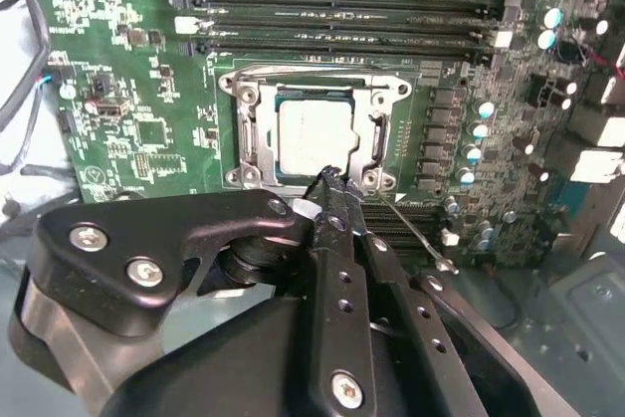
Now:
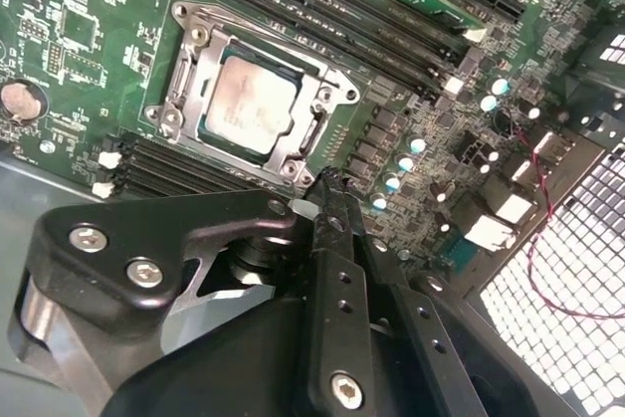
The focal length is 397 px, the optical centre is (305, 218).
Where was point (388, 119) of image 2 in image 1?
[447, 97]
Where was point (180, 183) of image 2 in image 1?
hidden
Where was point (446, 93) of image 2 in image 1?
[497, 49]
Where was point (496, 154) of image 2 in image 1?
[573, 85]
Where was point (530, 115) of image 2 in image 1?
[599, 31]
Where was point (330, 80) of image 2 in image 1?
[378, 84]
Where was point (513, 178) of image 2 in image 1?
[602, 101]
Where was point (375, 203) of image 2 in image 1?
[463, 179]
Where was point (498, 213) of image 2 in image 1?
[599, 142]
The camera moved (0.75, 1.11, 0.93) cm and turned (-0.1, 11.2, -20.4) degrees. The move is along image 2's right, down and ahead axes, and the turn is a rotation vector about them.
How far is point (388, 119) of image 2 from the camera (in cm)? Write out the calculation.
In image 1: (447, 97)
Lens distortion: small
With the camera's turn undone = (447, 97) rotated by (0.1, -11.2, 20.4) degrees = (397, 144)
Parallax in y = 144 − 119 = 25 px
Pixels from centre = 144 − 218 = -74 px
Depth = (focal length × move down − pixels from centre × move ahead) / parallax = (397 × 1.11 − (-74) × 0.93) / 25 = (440.67 − (-68.82)) / 25 = 509.49 / 25 = 20.4 cm
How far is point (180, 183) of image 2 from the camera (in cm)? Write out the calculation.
In image 1: hidden, so can't triangulate
Depth ≈ 24.0 cm
